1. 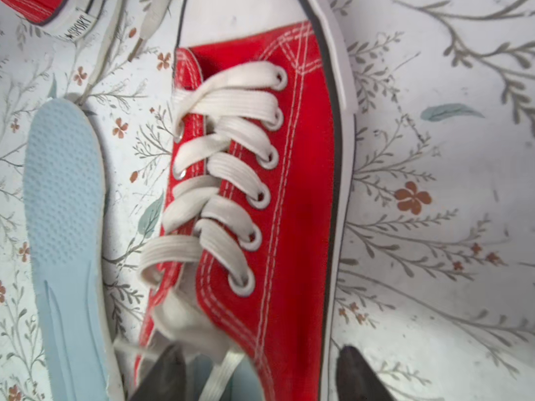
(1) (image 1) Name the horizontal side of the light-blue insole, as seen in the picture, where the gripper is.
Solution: right
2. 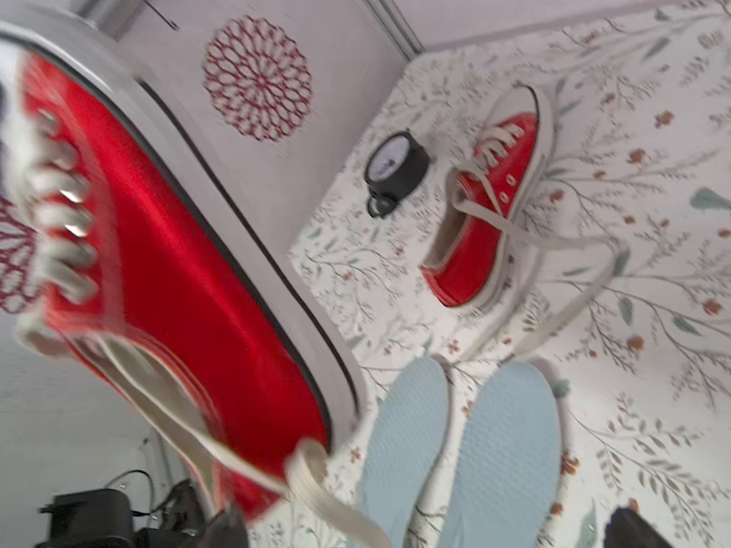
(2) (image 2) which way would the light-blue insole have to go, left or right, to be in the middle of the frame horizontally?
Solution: left
